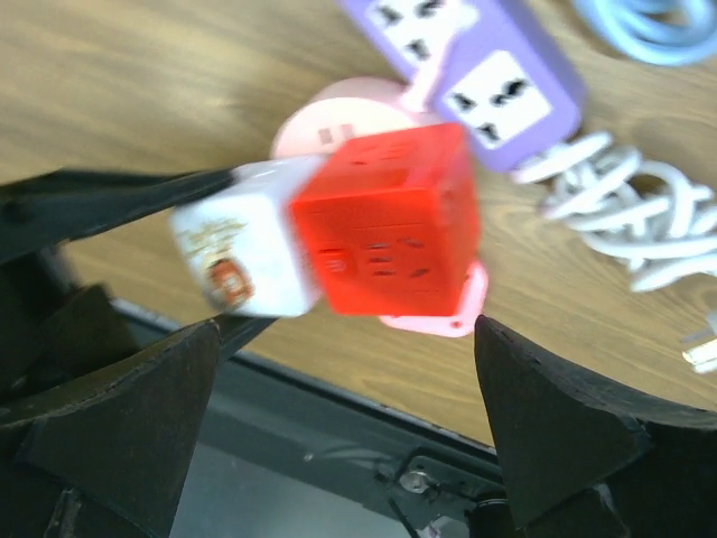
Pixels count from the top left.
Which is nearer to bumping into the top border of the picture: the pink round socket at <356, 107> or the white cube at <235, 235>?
the pink round socket
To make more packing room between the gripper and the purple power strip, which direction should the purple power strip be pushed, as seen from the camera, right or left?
right
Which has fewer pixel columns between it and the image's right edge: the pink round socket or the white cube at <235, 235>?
the pink round socket
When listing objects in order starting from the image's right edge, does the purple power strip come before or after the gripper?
before
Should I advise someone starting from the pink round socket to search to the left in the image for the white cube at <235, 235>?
yes
